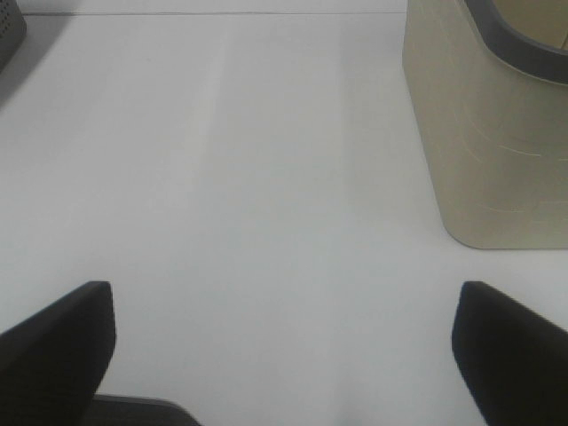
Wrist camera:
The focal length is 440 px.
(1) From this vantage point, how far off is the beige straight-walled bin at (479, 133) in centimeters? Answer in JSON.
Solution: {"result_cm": 31.7}
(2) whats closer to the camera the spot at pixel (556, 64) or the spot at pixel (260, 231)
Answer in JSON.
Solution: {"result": "spot at pixel (556, 64)"}
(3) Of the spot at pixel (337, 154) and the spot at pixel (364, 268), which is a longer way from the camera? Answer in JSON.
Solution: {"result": "spot at pixel (337, 154)"}
